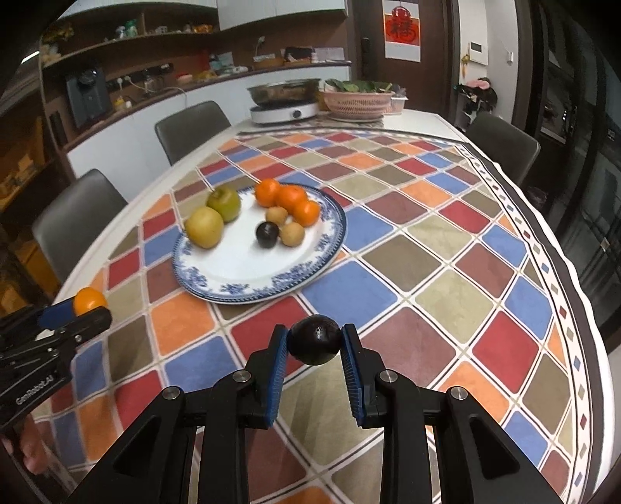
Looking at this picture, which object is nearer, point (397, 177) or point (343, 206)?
point (343, 206)

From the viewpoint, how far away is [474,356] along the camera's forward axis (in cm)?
16.3

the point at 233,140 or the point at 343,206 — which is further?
the point at 233,140

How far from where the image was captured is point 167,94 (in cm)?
85.8

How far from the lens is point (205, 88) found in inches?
44.45

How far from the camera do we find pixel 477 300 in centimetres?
20.1

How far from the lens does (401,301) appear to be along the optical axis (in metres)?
0.21

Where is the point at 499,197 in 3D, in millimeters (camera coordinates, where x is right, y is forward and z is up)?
(348, 335, 131)

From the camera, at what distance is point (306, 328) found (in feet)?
0.36

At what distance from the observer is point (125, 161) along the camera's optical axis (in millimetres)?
749

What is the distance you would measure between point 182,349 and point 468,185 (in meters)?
0.50

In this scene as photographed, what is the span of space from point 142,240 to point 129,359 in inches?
8.39

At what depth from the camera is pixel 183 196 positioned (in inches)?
15.73

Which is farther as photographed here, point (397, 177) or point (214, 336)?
point (397, 177)

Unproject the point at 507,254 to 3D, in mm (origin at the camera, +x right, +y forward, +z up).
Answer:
(253, 238, 16)

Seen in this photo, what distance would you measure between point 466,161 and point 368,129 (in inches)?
11.63

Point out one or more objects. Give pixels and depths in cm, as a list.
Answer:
- dark plum [313, 344]: 10.5 cm
- plate [248, 287]: 22.3 cm

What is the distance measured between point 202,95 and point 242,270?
1549 mm
